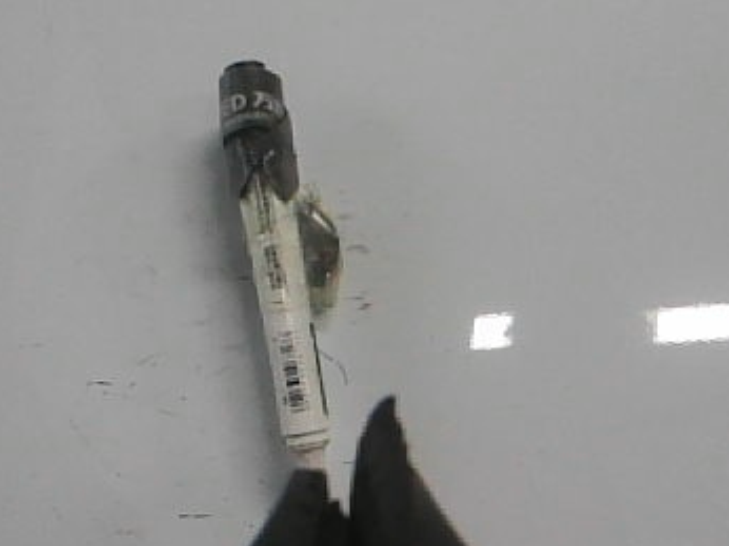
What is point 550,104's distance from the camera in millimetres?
336

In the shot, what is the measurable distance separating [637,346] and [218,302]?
133 mm

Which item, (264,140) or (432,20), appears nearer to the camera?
(264,140)

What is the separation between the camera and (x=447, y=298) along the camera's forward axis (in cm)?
32.7

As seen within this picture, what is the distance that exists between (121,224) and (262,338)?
5.9 centimetres

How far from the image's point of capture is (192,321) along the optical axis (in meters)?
0.329

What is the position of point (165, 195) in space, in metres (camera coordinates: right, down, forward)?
(-0.064, -0.025, 0.335)

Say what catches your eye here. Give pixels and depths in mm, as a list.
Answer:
- marker (274, 281): 304 mm

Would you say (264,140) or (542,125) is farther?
(542,125)

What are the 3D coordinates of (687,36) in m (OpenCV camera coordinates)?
(0.104, -0.076, 0.338)

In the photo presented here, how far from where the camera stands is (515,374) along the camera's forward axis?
323mm

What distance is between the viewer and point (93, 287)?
331 mm

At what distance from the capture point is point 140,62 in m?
0.342

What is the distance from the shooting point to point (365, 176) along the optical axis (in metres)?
0.334

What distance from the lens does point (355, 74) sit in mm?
340

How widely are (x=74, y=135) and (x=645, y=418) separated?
0.203 m

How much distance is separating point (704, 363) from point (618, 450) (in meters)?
0.038
